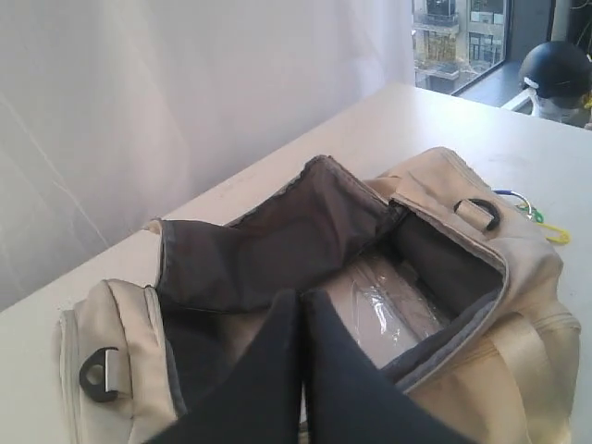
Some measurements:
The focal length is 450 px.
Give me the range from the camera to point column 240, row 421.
6.4 centimetres

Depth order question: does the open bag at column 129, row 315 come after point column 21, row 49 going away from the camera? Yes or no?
no

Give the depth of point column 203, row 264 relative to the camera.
49.7 centimetres

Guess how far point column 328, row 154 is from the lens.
89.7 centimetres

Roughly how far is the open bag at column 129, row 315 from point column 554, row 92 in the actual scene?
165.4 centimetres

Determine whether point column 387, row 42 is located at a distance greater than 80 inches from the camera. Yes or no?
no

